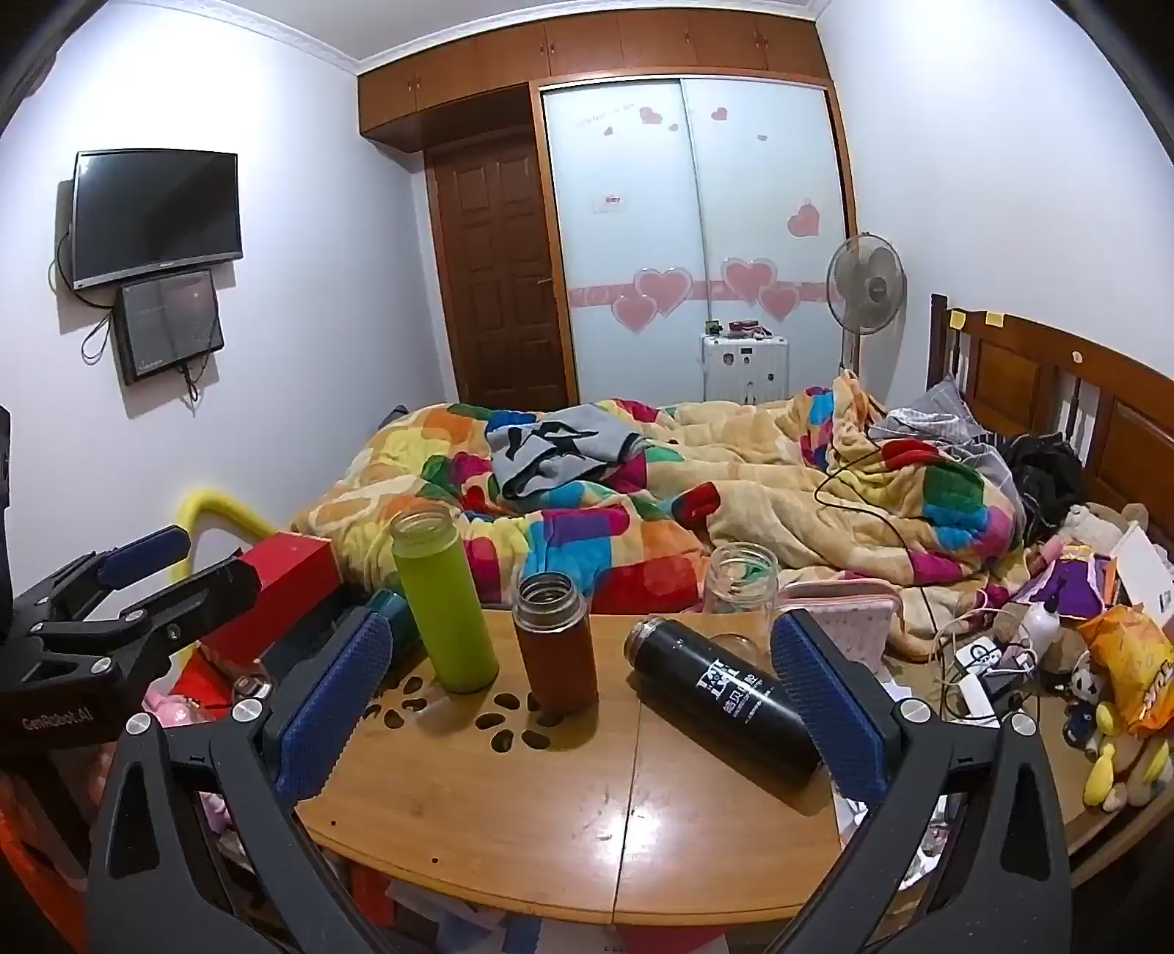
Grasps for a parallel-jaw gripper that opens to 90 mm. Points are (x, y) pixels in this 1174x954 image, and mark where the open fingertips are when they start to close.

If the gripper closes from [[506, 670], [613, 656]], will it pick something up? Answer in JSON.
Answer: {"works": false, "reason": "misses"}

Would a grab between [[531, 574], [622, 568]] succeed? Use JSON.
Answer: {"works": false, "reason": "misses"}

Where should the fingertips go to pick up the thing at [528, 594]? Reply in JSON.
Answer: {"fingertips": [[503, 627], [600, 611]]}

